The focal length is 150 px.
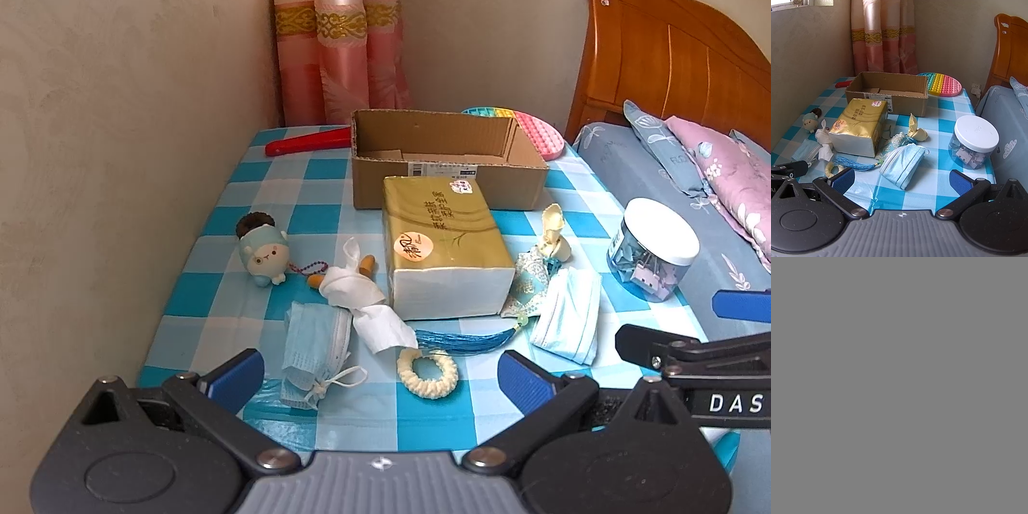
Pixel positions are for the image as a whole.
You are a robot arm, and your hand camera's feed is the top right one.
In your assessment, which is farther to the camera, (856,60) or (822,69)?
(856,60)

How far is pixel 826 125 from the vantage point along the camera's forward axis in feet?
1.253

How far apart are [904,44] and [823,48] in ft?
1.663

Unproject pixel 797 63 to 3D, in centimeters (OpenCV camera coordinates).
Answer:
(-33.0, -21.4, 35.7)

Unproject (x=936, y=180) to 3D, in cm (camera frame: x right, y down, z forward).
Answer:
(7.1, 9.9, 26.4)

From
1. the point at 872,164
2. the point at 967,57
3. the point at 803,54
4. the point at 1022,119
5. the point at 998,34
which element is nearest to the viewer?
the point at 872,164

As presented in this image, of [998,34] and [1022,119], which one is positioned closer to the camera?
[1022,119]

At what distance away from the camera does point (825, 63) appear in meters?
0.510

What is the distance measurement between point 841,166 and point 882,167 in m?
0.084

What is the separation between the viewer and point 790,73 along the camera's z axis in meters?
0.340

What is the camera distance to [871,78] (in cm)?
48.7

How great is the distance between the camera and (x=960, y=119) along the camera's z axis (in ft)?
0.967

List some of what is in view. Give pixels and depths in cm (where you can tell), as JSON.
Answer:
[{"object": "cream cloth bow", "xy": [919, 135], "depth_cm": 32.5}, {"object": "gold tissue pack", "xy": [860, 126], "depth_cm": 28.4}, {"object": "open cardboard box", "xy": [888, 93]}, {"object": "clear jar", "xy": [974, 142]}, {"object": "small plush sheep", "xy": [810, 122], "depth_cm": 34.0}, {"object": "rainbow pop mat", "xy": [942, 84], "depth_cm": 55.9}]

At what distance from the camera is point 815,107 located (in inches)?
17.81

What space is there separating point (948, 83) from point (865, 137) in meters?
0.456

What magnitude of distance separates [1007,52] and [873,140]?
1.151m

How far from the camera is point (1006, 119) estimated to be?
69.5 cm

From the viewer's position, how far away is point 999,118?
78.9cm
